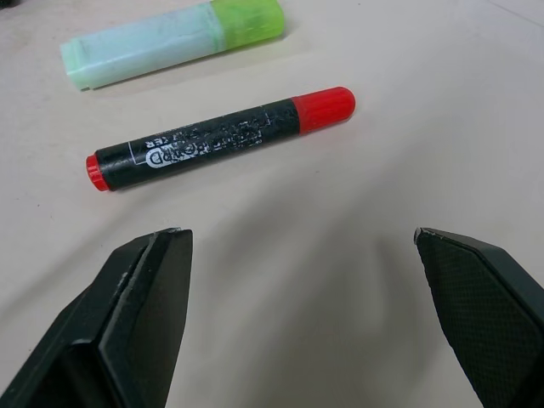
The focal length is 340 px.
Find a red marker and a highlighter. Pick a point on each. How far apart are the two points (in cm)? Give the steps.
Red marker: at (221, 135), depth: about 13.9 cm
Highlighter: at (169, 42), depth: about 15.9 cm
Difference across the image: about 5.6 cm
Depth difference = 15.9 - 13.9 = 2.0 cm
Total distance = sqrt(difference across the image^2 + depth difference^2) = sqrt(5.6^2 + 2.0^2) = 5.9 cm
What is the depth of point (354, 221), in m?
0.15
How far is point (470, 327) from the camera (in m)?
0.07
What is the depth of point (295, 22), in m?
0.19
